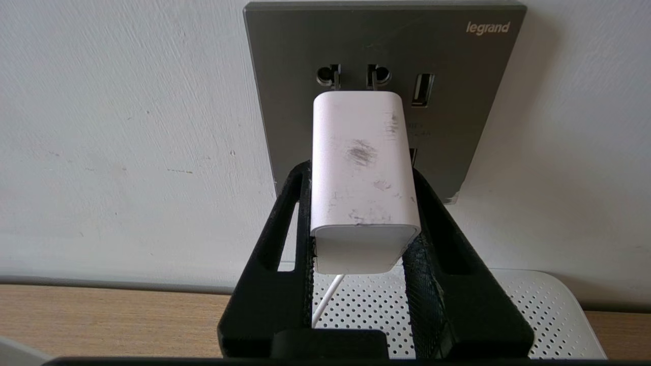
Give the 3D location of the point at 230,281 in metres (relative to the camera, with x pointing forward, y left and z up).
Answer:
(0.248, 0.071, -0.070)

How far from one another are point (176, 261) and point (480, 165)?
0.205 m

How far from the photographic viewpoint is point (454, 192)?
0.505ft

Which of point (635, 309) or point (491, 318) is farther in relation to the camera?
point (635, 309)

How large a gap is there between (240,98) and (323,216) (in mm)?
82

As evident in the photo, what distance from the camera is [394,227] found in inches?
3.12

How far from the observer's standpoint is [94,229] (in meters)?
0.212

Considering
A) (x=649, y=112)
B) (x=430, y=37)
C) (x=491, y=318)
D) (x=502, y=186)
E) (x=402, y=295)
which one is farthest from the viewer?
(x=402, y=295)

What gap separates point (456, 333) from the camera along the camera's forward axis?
65 mm

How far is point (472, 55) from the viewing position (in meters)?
0.109

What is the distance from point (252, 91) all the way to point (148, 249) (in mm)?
152

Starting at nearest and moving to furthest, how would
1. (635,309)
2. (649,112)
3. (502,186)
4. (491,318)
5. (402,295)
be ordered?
1. (491,318)
2. (649,112)
3. (502,186)
4. (402,295)
5. (635,309)

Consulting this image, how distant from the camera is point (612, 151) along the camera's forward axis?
0.147m

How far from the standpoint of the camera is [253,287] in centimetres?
7.4

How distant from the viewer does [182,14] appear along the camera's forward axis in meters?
0.119

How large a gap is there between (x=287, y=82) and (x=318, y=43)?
0.060 feet

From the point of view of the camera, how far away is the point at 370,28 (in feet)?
0.344

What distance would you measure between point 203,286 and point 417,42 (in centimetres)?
22.9

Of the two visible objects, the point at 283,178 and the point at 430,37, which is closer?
the point at 430,37

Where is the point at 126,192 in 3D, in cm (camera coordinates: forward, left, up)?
(18.6, 11.2, -0.3)

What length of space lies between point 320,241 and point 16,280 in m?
0.312

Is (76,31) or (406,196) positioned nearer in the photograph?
(406,196)

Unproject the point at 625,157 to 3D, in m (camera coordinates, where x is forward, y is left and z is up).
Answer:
(0.149, -0.137, 0.014)
